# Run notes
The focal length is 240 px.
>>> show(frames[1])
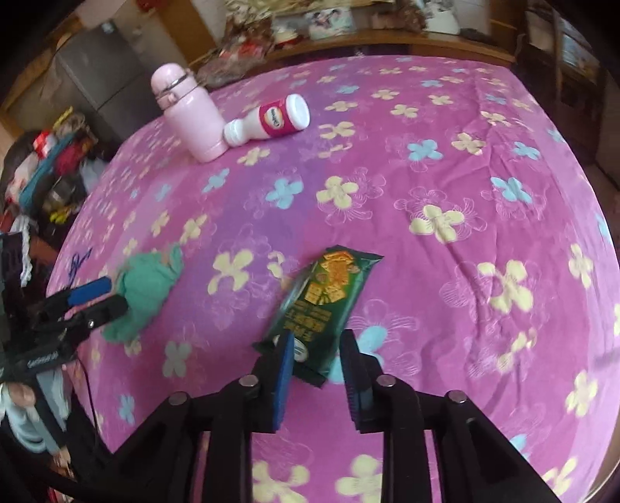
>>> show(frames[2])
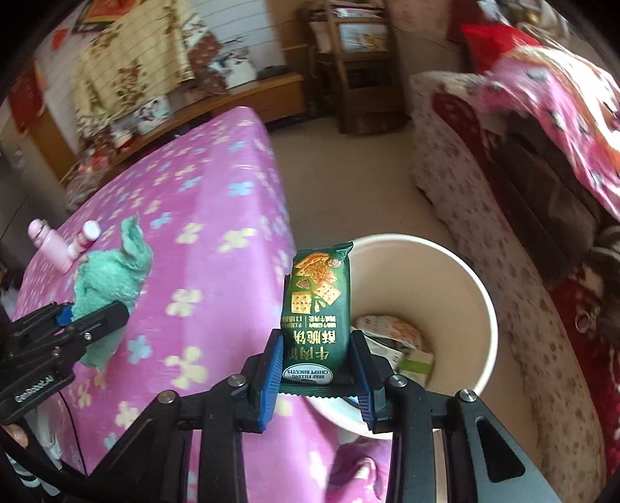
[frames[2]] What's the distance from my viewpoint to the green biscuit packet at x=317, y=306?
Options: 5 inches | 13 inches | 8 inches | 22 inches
5 inches
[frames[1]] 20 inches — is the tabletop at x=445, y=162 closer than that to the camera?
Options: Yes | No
Yes
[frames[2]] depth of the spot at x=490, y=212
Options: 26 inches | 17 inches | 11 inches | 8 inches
17 inches
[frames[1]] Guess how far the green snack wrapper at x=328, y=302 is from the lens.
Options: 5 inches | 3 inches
5 inches
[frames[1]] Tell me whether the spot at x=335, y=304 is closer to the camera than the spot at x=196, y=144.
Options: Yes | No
Yes
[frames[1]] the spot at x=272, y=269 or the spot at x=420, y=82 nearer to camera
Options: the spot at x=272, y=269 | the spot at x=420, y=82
the spot at x=272, y=269
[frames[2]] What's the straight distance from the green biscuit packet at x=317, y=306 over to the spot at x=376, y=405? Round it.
2 inches
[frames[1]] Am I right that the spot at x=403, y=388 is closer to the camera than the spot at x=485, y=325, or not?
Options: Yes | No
Yes
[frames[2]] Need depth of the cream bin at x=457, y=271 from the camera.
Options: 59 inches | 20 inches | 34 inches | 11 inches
11 inches
